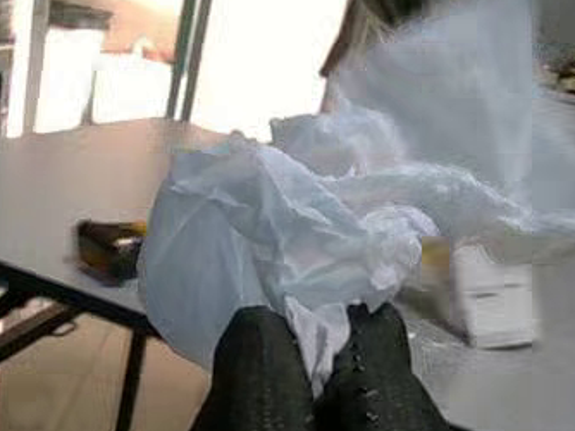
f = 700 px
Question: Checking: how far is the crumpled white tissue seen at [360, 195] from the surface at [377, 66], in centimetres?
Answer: 2.6 cm

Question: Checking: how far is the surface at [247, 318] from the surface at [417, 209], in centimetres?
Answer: 3.6 cm

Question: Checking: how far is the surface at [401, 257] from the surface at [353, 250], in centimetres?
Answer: 0.8 cm

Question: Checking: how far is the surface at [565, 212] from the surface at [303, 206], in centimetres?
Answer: 4.5 cm

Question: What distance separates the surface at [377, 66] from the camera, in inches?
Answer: 4.9 in

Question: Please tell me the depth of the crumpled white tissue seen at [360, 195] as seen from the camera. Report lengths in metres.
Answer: 0.112 m

